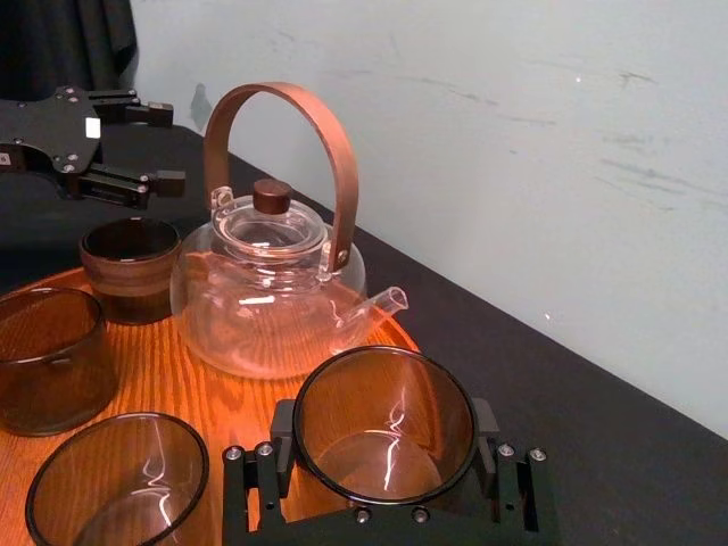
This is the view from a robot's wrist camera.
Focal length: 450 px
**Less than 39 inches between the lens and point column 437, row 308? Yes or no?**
yes

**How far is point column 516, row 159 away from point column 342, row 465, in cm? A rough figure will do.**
31 centimeters

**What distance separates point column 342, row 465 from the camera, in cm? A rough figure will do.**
19 centimeters

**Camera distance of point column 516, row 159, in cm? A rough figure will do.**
40 centimeters

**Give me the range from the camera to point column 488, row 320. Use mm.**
423 millimeters

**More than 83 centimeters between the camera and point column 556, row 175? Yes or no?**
no

